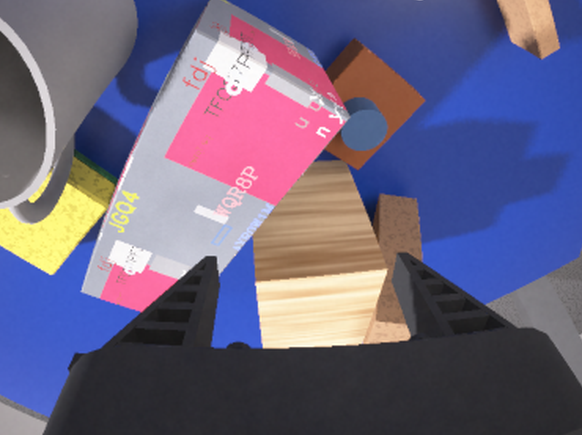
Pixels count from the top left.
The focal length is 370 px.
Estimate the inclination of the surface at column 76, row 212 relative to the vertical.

90 degrees

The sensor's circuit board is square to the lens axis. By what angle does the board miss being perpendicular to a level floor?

46 degrees

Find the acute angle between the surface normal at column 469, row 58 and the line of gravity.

0 degrees

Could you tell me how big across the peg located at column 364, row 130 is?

1.0 inches

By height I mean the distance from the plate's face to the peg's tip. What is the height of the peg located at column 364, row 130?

0.6 inches

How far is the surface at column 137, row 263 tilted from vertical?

90 degrees

